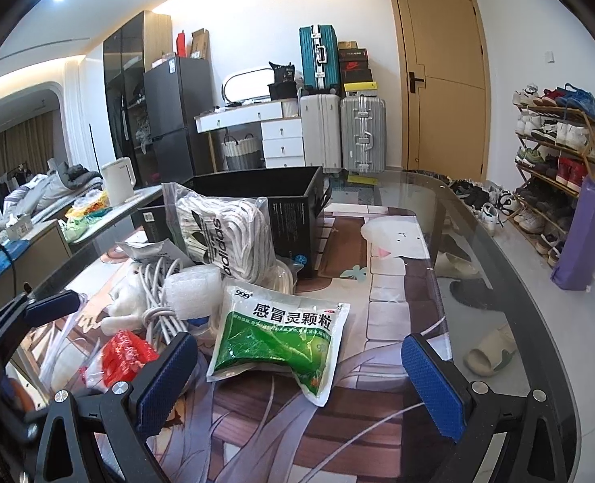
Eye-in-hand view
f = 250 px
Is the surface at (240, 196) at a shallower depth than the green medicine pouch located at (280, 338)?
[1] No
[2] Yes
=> 1
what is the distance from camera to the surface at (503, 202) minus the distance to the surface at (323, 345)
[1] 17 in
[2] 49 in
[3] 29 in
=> 2
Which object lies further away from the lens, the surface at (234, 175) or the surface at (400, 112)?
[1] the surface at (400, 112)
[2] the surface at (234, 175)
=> 1
